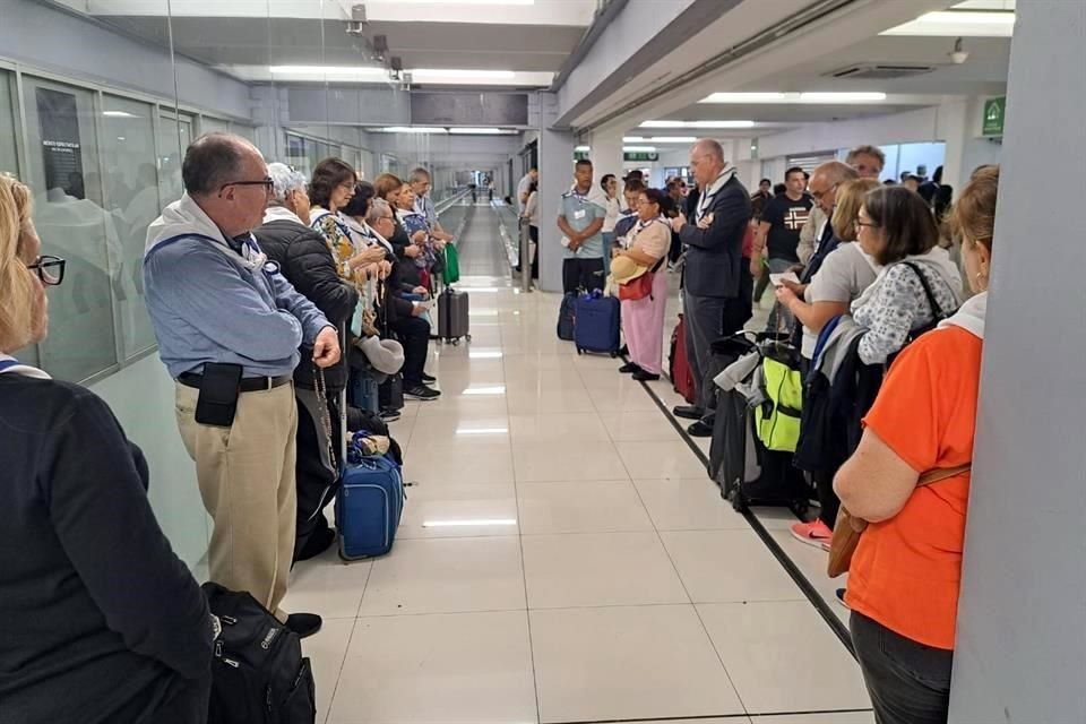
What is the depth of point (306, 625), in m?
2.71
